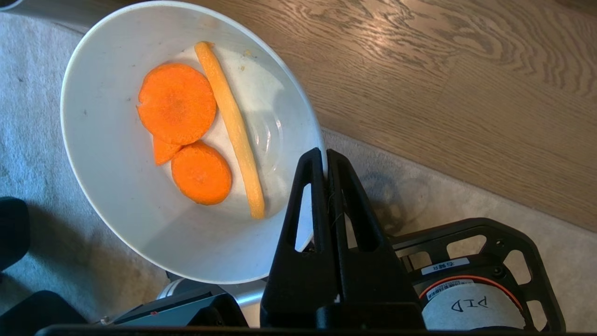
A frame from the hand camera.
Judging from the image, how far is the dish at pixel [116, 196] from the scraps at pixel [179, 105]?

About 5.6 centimeters

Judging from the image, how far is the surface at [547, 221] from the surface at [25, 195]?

About 156.6 centimeters

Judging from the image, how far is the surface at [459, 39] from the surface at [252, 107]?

About 69.0 centimeters

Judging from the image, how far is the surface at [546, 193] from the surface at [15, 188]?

About 157.9 centimeters

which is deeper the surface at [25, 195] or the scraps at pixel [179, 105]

The surface at [25, 195]

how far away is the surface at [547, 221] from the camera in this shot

About 76.9 centimeters

